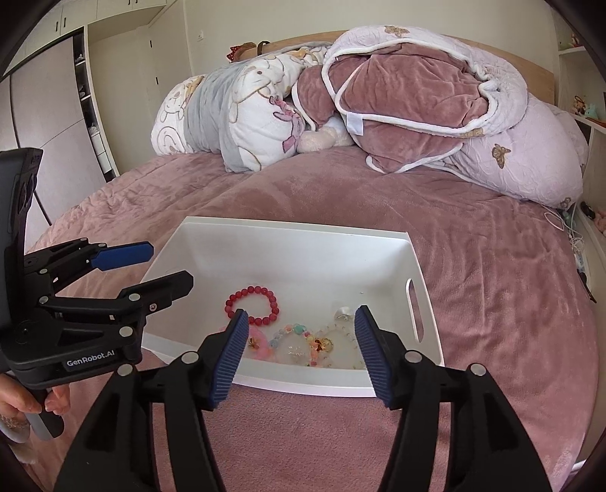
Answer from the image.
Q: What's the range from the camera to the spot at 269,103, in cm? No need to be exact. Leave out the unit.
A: 48
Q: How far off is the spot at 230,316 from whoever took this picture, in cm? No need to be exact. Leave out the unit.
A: 28
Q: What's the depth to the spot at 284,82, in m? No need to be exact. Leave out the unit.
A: 0.55
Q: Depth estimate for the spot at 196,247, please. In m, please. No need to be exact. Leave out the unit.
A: 0.30
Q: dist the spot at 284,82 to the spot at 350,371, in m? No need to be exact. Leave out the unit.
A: 0.72
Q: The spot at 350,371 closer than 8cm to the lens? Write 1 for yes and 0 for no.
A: 0
